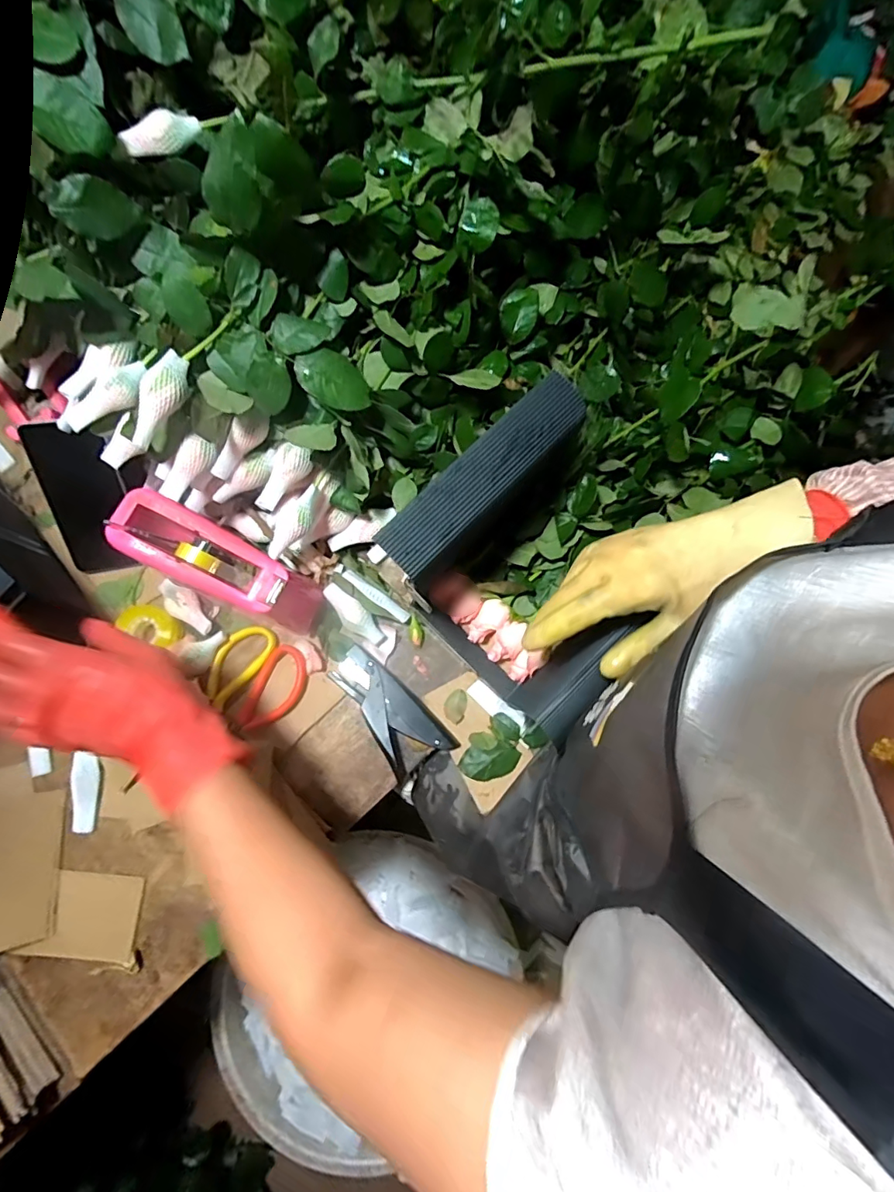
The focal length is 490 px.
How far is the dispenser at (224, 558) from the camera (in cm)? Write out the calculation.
Edges: (115, 510), (320, 620)
Real span: about 24.5 cm
Span in pixels = sqrt((320 - 115)^2 + (620 - 510)^2) = 233 px
Depth = focal length * real span / span in pixels = 490 * 24.5 / 233 = 51.5 cm
